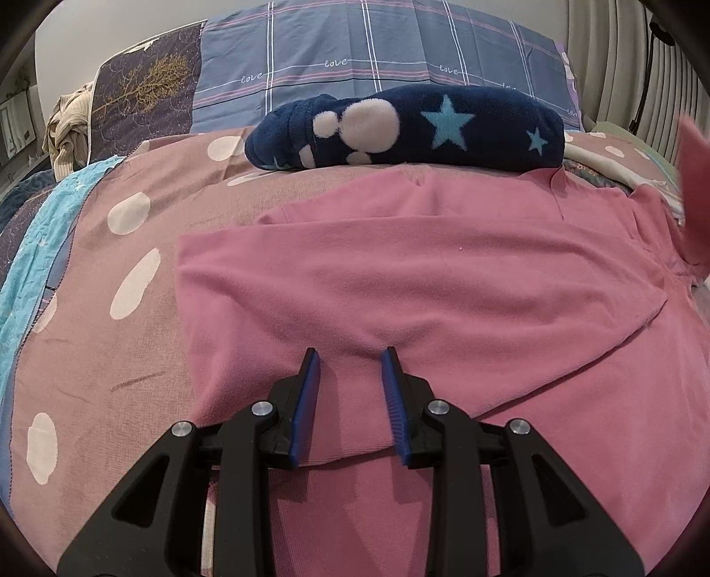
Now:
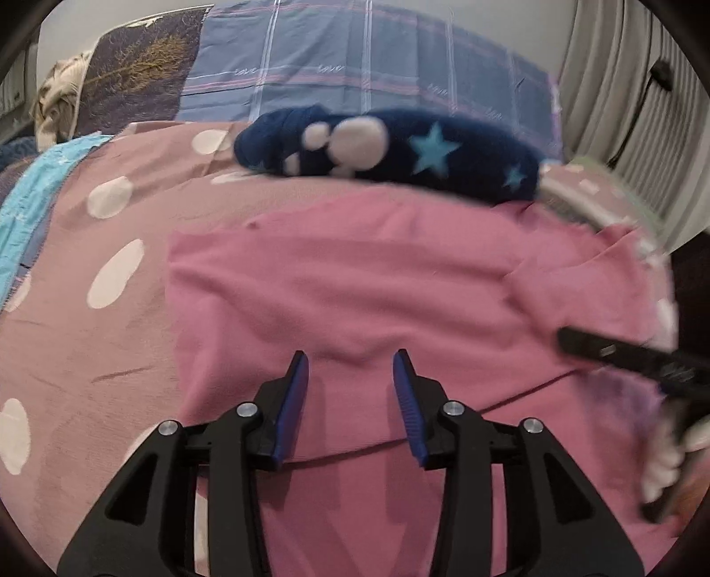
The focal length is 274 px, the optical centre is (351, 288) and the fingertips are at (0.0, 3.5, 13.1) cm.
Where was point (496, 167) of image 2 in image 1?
[516, 132]
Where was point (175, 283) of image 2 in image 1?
[184, 286]
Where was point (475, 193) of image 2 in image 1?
[498, 164]
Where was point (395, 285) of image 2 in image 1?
[416, 268]
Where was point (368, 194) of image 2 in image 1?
[383, 175]
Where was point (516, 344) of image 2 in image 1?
[558, 322]
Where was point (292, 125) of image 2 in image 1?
[298, 118]
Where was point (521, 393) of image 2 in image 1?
[563, 375]
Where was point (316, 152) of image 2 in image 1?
[327, 141]
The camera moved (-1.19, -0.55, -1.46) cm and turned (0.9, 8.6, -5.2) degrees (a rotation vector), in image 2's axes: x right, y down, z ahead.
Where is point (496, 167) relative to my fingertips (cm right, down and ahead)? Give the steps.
Match in image 1: (516, 132)
Lens distortion: too large to triangulate
Estimated depth ~ 24.0 cm
Right of the camera ~ 15.3 cm
Down from the camera ~ -12.8 cm
From the fingertips = (right, down, depth) - fingertips = (15.3, -12.8, 24.0) - (0.0, 3.5, 13.1) = (15.3, -16.3, 10.9) cm
Between the fingers? no
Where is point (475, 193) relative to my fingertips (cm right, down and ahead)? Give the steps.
Match in image 1: (498, 164)
Lens distortion: too large to triangulate
Estimated depth ~ 26.7 cm
Right of the camera ~ 13.7 cm
Down from the camera ~ -10.4 cm
From the fingertips = (right, down, depth) - fingertips = (13.7, -10.4, 26.7) - (0.0, 3.5, 13.1) = (13.7, -13.9, 13.6) cm
Between the fingers? no
